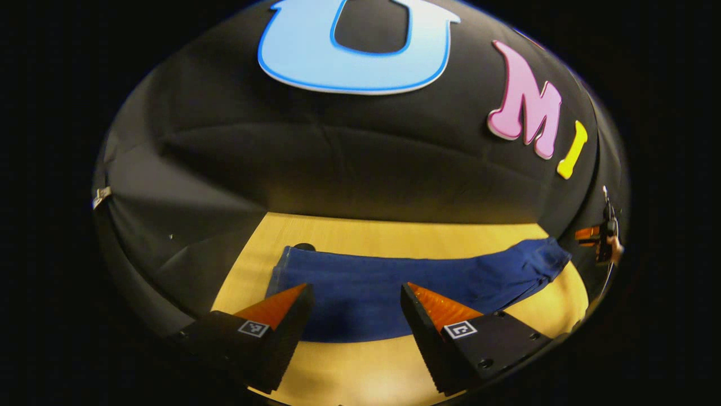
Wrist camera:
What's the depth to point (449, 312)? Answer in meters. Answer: 0.090 m
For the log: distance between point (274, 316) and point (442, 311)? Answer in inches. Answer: 4.4 in
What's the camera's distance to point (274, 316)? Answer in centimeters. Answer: 8.6 cm
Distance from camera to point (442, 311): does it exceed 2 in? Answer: Yes
